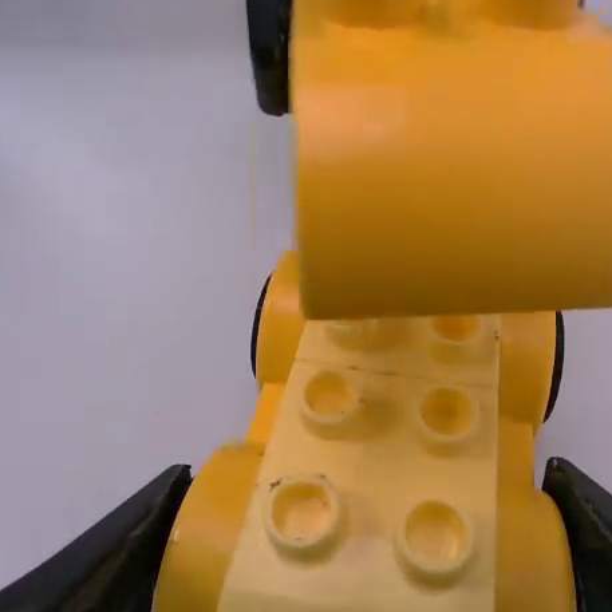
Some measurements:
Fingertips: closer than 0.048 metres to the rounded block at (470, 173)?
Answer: no
